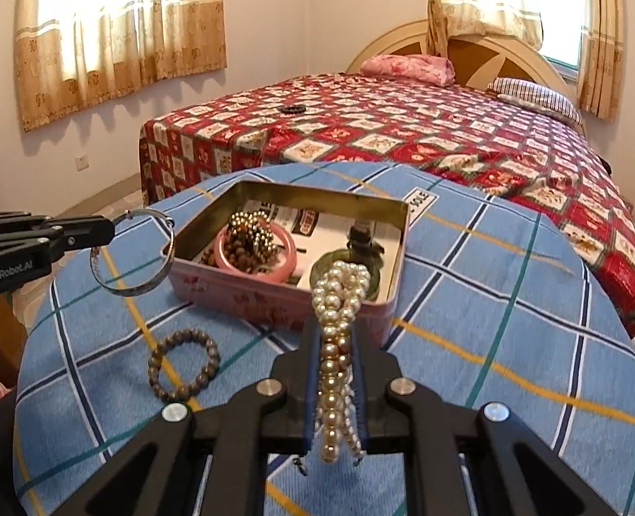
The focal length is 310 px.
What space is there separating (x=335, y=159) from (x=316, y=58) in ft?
8.250

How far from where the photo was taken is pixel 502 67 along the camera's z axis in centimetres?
153.9

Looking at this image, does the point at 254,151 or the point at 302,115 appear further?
the point at 302,115

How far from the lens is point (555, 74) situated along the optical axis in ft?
4.275

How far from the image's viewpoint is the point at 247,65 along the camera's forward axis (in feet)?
6.767

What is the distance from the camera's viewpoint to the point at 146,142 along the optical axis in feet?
3.422

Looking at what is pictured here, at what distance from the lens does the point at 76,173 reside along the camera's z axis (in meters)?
1.427

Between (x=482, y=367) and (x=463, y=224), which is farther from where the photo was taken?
(x=463, y=224)

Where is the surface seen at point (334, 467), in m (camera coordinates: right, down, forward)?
(0.009, 0.123, 0.150)

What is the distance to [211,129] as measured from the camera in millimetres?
760

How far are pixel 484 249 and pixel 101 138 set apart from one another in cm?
207.7

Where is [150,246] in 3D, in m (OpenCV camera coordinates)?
(-0.188, -0.012, 0.310)

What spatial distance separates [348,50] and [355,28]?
0.212 metres

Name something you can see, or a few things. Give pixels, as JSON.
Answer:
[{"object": "brown bead bracelet", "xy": [184, 364]}, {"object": "pearl bracelet", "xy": [336, 309]}]

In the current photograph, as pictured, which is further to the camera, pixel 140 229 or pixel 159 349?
pixel 140 229

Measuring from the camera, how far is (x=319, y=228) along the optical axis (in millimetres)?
337

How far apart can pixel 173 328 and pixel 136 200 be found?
1.861 metres

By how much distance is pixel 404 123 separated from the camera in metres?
0.718
